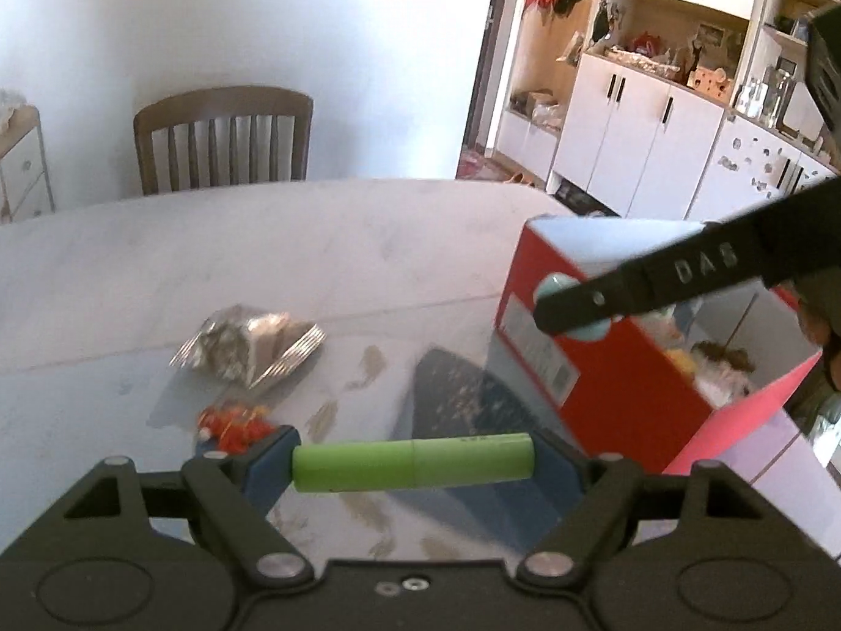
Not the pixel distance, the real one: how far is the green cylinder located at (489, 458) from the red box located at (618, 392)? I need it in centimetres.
approximately 17.4 cm
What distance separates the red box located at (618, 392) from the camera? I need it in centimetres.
approximately 26.2 cm
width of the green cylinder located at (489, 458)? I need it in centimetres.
approximately 1.3 cm
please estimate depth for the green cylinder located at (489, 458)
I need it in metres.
approximately 0.124 m
